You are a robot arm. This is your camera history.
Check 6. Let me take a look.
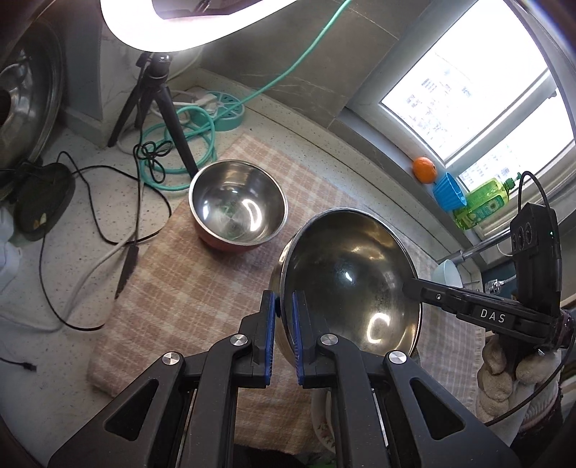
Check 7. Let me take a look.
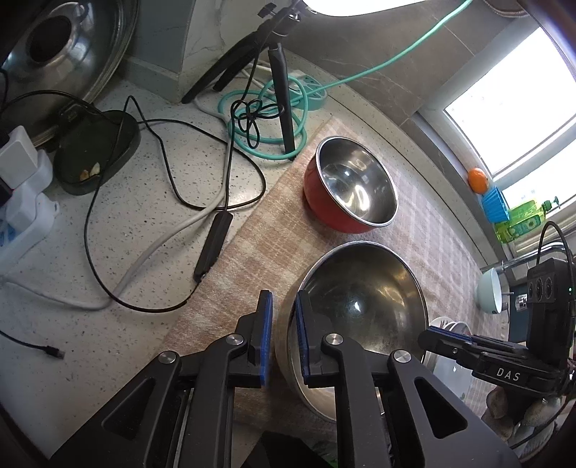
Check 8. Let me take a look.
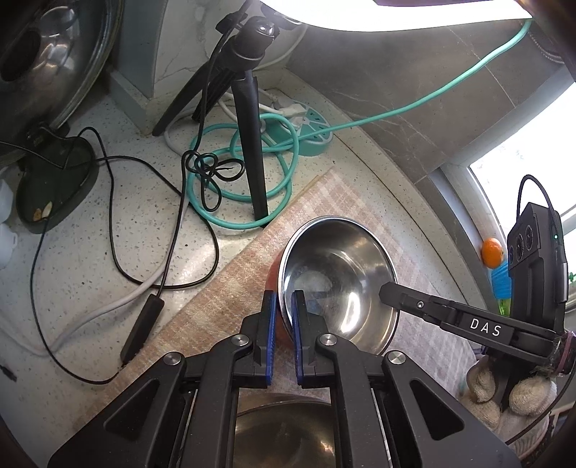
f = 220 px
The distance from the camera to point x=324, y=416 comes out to 106 millimeters.
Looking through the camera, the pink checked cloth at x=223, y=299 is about 174 millimeters away.
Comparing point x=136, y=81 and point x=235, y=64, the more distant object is point x=136, y=81.
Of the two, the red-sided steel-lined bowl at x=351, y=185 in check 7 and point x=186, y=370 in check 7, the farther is the red-sided steel-lined bowl at x=351, y=185 in check 7.
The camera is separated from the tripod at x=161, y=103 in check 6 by 201 millimeters.
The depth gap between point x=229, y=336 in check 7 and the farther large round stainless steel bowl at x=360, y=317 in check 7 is 98 millimeters.
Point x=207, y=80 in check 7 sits 227 millimeters from the camera.
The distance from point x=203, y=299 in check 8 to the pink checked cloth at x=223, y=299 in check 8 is 17 millimeters.
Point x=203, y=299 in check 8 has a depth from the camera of 166 millimeters.
